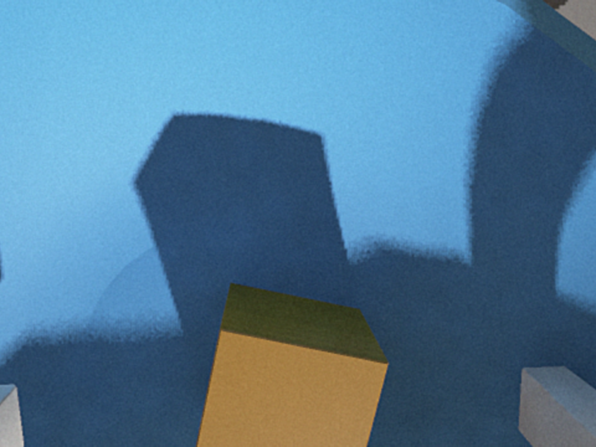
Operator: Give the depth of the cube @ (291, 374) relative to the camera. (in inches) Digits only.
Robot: 3.8
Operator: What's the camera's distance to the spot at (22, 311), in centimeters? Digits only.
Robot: 11.8
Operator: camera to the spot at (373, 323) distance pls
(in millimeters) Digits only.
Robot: 126
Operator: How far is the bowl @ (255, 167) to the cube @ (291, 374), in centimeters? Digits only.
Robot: 4.4
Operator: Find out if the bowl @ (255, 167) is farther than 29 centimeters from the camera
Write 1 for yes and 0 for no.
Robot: 0
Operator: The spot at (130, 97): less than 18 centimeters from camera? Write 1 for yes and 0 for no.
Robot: 1
